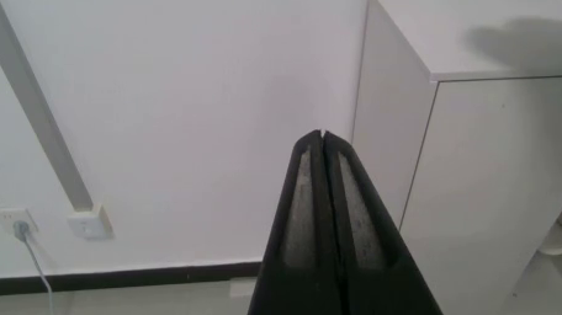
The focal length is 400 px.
Which of pixel 534,282 and pixel 160,23 is at the front, depth-wise? pixel 160,23
Give me the range from the camera to the cabinet @ 488,182. 46.4 centimetres
Kindly provide the distance between the cabinet @ 488,182 and pixel 247,57. 38.9 centimetres
What is the distance between pixel 89,116 and pixel 387,21, measured point to point? 50.2 centimetres
Quick sanity check: pixel 70,158 more than 38 centimetres out from the camera? yes
Pixel 70,158 and pixel 160,23: distance? 31.8 centimetres
What's the depth to pixel 91,230? 84.2 centimetres
